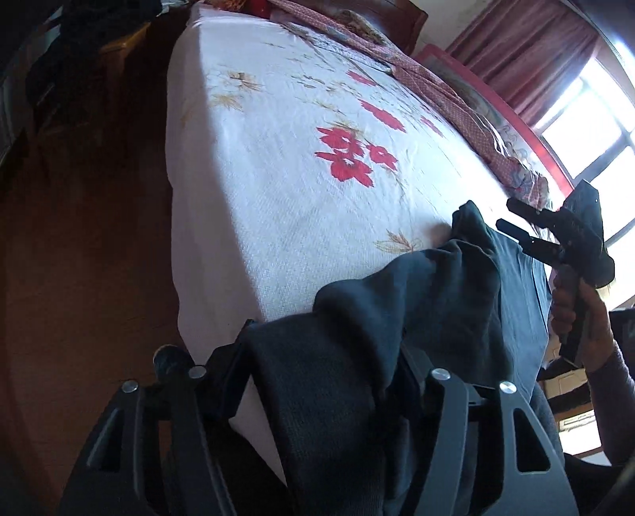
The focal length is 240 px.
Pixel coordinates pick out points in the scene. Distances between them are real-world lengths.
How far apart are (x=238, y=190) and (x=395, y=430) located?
16.0 cm

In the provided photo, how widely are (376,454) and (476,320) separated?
128mm

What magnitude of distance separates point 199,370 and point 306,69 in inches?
19.78

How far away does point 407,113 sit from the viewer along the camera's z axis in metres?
0.464

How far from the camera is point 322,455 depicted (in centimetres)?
7.0

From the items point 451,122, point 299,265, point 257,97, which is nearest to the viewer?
point 299,265

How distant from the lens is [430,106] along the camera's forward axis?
0.676 m

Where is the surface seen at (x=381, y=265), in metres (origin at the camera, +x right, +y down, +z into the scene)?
(0.046, -0.001, 0.169)

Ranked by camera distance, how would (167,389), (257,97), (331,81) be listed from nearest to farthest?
(167,389)
(257,97)
(331,81)

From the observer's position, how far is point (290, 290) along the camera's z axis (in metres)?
0.131

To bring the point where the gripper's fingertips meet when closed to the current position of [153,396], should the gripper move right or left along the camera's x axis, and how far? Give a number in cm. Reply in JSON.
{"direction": "left", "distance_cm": 5.6}

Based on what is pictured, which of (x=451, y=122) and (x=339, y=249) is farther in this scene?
(x=451, y=122)

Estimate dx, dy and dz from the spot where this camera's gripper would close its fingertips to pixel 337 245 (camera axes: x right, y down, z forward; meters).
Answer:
(0.015, -0.049, 0.032)

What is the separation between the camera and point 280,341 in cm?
9.2

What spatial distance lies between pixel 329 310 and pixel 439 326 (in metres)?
0.091

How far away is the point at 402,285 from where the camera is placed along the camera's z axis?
0.134 metres

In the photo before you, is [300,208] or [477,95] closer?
[300,208]

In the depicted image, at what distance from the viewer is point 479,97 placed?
1.143 metres

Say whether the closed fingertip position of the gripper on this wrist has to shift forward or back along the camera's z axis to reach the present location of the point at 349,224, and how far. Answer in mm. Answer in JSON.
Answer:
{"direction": "forward", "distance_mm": 47}

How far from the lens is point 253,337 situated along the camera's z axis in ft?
0.299

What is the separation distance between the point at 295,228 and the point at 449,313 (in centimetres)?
12.2

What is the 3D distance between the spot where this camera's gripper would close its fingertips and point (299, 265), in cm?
3.9

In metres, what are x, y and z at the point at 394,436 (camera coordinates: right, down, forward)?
(0.033, 0.070, 0.080)

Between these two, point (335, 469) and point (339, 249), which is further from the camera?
point (339, 249)

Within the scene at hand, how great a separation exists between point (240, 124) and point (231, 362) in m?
0.195

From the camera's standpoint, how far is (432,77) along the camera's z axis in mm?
773

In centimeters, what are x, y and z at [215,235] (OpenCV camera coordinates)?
(-6.2, -1.9, 14.1)
